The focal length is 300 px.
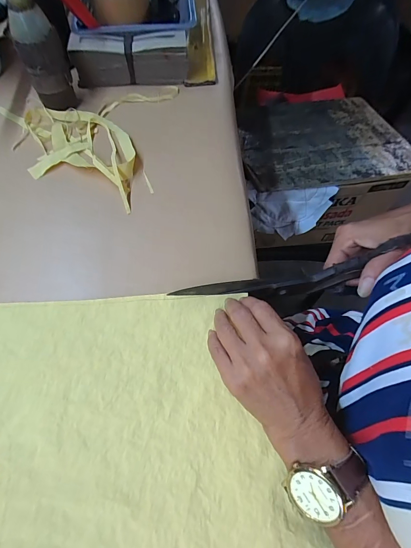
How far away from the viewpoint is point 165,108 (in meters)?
0.429

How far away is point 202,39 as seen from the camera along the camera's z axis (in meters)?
0.487

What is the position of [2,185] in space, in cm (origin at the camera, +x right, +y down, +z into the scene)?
(-25.5, -11.0, 35.5)

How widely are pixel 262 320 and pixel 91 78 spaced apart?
0.426 m

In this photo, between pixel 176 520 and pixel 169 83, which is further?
pixel 169 83

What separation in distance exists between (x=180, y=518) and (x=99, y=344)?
0.154 m

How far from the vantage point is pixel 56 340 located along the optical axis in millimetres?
274

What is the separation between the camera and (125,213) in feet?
1.147

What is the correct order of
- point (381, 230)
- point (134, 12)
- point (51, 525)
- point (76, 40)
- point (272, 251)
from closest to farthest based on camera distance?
point (51, 525)
point (381, 230)
point (76, 40)
point (134, 12)
point (272, 251)

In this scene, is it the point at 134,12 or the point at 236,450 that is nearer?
the point at 236,450

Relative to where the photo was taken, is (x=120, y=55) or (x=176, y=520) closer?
(x=176, y=520)

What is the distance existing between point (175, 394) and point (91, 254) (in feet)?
0.573

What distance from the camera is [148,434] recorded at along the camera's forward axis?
24.6 centimetres

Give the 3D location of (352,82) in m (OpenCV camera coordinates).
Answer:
(0.674, -0.885, 1.455)

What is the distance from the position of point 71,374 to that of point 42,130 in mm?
326

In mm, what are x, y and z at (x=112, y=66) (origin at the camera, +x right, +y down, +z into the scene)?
(-131, -288, 412)

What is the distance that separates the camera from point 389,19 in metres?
0.808

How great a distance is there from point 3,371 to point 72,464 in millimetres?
105

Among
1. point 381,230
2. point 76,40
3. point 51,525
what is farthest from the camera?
point 76,40

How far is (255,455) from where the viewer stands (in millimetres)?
244

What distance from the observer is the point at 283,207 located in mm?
606

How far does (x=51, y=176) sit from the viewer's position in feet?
1.166

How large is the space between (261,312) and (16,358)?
0.228m
